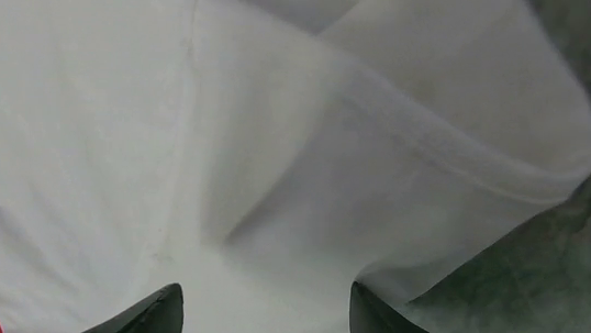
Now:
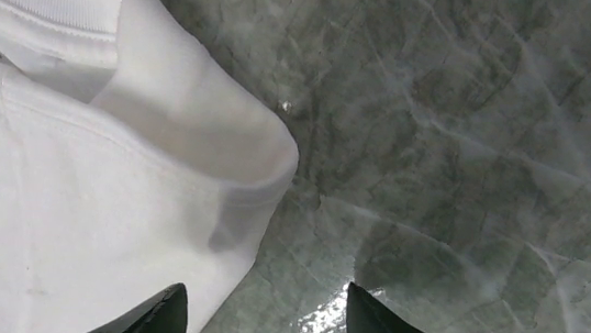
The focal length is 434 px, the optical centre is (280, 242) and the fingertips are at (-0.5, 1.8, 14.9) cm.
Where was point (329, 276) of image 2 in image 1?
[555, 313]
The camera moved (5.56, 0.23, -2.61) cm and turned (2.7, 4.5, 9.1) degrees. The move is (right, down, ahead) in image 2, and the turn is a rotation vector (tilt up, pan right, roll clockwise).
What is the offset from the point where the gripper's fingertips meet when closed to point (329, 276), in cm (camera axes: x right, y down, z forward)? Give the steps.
Match in image 1: (555, 313)
Lens distortion: small
Without the rotation = (555, 313) rotated by (-2.7, -4.5, -9.1) degrees = (520, 290)
Parallax in x = 520 - 329 = 191 px
Pixels from centre = 520 - 280 = 240 px
Depth = (focal length · move right - pixels from centre · move ahead) / parallax = (434 · 5.56 - 240 · (-2.61)) / 191 = (2413.04 - (-626.4)) / 191 = 3039.44 / 191 = 15.9 cm
Right of the camera = (x - centre x) · depth / focal length = (329 - 280) · 15.9 / 434 = 1.8 cm
Down from the camera = (y - centre y) · depth / focal length = (276 - 242) · 15.9 / 434 = 1.2 cm
From the fingertips = (right, down, depth) - fingertips = (1.8, 1.2, 15.9) - (-0.5, 1.8, 14.9) = (2.3, -0.6, 1.0) cm
Between the fingers? maybe
